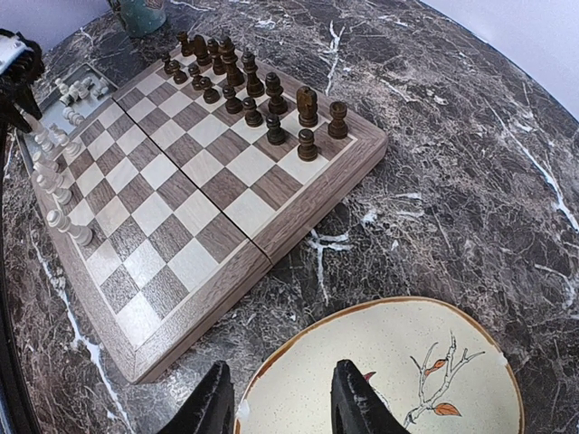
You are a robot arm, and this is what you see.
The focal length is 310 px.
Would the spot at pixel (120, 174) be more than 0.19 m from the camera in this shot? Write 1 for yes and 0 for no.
1
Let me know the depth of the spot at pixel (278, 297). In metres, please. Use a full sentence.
The distance between the lens and the spot at pixel (278, 297) is 0.227 m.
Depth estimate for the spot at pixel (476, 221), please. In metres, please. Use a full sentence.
The distance between the lens and the spot at pixel (476, 221) is 0.230 m.
